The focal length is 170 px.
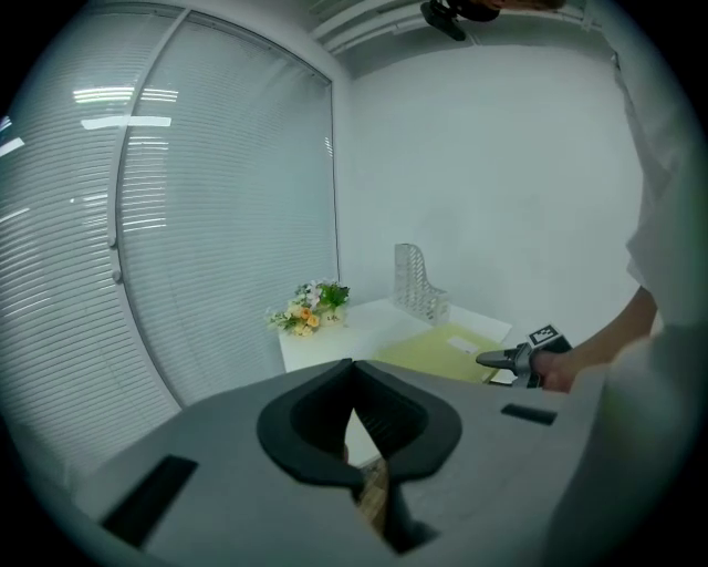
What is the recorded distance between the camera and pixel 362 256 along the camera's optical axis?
1292 millimetres

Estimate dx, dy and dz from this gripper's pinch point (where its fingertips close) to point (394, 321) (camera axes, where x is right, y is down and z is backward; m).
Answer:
(0.157, 0.112, -0.559)

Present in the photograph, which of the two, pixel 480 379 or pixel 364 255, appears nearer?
pixel 480 379

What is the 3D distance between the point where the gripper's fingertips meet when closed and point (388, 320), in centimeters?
59.8

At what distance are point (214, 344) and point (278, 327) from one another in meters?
0.386

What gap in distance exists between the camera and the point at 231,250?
0.628 m

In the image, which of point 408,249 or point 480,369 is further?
point 408,249

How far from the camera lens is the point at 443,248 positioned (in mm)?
983

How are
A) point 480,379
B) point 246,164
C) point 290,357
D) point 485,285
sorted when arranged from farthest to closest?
point 485,285 → point 246,164 → point 290,357 → point 480,379

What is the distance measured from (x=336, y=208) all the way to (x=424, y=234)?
606 millimetres

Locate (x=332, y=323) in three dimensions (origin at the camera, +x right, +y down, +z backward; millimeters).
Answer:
(-89, 170, -657)

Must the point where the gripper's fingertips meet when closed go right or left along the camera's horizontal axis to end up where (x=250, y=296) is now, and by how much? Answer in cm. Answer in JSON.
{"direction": "left", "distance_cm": 50.1}

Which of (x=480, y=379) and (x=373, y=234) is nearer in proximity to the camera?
(x=480, y=379)

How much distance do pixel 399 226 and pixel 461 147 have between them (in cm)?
68.2

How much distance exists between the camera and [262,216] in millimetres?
708

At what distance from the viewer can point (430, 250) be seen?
1026mm

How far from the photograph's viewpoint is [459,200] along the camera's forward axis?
0.880 meters

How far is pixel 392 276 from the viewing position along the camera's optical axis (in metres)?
1.196

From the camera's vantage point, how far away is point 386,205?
1.132m

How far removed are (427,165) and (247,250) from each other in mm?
1192

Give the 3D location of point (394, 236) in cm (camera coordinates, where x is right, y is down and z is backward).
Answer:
(28.3, -32.2, -114.1)

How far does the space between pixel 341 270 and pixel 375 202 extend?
576mm

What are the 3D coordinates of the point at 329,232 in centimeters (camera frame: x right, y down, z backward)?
(-16.5, -32.4, -105.4)

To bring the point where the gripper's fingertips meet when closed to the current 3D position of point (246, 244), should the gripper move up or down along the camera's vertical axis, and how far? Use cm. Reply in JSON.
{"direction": "up", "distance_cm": 22.5}

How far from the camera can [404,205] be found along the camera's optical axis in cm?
106.9

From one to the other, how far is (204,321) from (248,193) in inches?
23.66

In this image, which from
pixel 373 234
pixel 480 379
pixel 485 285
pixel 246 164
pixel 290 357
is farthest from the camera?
pixel 373 234
